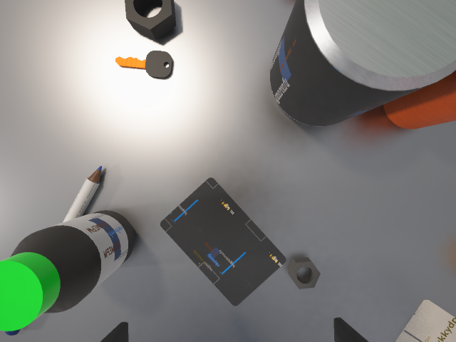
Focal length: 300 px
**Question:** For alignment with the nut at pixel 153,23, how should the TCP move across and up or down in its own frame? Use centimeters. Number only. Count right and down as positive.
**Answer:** (-5, -16)

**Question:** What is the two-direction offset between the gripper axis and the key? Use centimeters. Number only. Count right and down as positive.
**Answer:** (-6, -14)

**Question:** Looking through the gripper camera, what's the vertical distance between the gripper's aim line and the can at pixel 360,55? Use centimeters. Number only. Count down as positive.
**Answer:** -10

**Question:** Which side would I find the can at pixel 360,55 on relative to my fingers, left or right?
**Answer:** right

